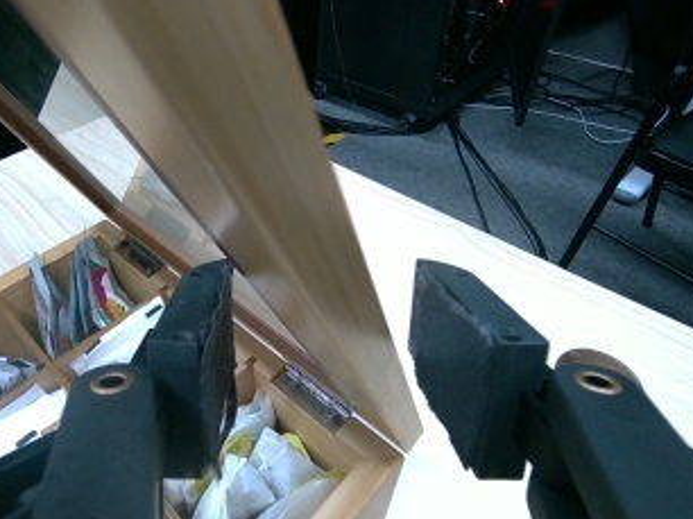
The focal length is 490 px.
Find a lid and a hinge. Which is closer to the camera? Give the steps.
Lid: at (182, 60), depth ≈ 4.8 cm
Hinge: at (329, 411), depth ≈ 21.8 cm
Compare the depths: 4.8 < 21.8
Closer: lid
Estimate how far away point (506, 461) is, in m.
0.075
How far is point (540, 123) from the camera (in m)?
1.776
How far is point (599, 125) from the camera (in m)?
1.752
